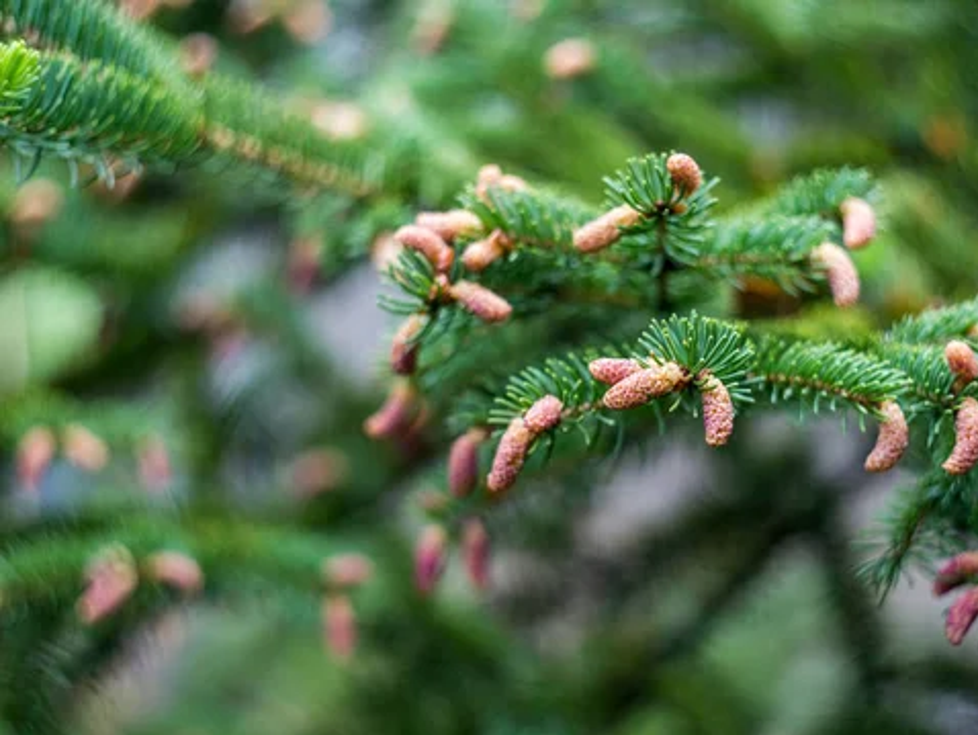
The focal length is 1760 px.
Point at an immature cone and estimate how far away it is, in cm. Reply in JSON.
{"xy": [645, 385], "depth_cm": 42.4}
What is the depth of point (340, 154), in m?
0.557
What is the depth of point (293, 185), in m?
0.556
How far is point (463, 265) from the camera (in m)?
0.466
